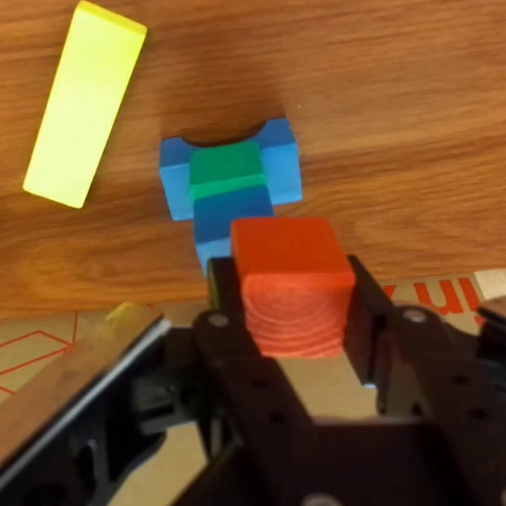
- Suppose the lens is sharp at the distance of the yellow block located at (105, 39). Is the orange block located at (288, 256) blurry from being behind the focus or in front of the focus?
- In front of the focus.
- To push the yellow block located at (105, 39) off the farther of the photo's left and right edges, which side of it do I poke, left or right?
- Left.
- If the image is rotated 180 degrees, which side of the yellow block located at (105, 39) does the orange block located at (288, 256) end up on: right or left?
- Left.
- Suppose the orange block located at (288, 256) were placed in the yellow block located at (105, 39)'s spot. Would it appear smaller in the camera image than it does now?
- Yes.
